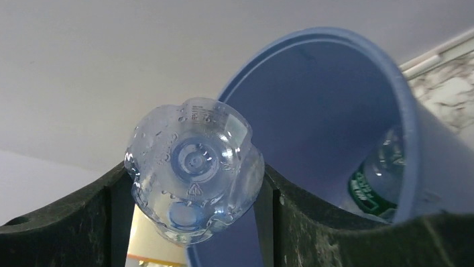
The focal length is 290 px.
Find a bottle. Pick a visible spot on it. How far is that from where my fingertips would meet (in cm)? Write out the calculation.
Where the fingertips would meet: at (193, 163), depth ~ 14.9 cm
Bottle: at (193, 162), depth ~ 12.0 cm
Ahead = object depth - fingertip depth = 12.0 - 14.9 = -2.9 cm
Right of the fingertips ~ 0.1 cm
Down from the fingertips ~ -0.4 cm
Straight-line distance = sqrt(ahead**2 + right**2 + down**2) = sqrt((-2.9)**2 + 0.1**2 + (-0.4)**2) = 2.9 cm
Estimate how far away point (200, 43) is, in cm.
45.6
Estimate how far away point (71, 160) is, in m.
0.97
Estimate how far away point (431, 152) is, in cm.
15.3
